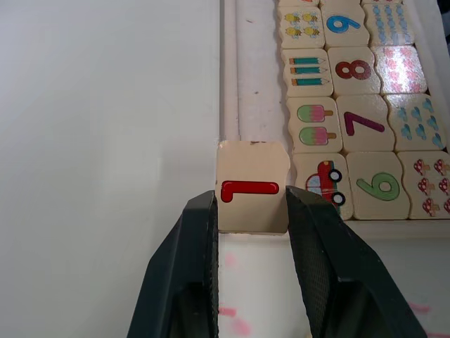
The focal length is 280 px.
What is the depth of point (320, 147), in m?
0.151
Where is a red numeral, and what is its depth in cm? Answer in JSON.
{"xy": [230, 186], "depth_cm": 9.8}
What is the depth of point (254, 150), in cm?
10.2
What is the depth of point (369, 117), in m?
0.156
